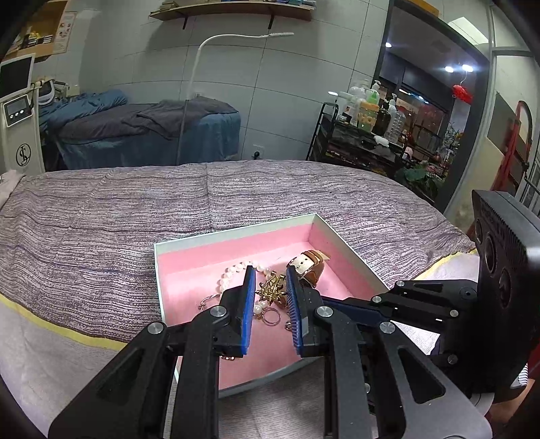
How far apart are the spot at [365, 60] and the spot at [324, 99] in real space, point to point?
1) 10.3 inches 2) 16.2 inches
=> 2
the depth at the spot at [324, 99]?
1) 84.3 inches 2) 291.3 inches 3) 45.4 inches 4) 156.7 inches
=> 3
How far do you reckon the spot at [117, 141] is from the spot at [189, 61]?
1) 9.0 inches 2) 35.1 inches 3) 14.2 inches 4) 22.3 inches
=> 2
